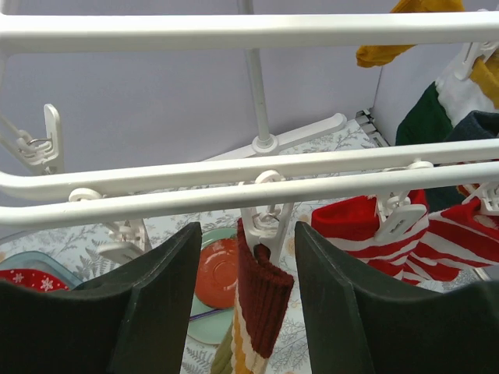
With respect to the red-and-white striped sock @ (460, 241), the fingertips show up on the left side of the frame.
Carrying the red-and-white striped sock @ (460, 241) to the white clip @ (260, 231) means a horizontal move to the left in the frame.
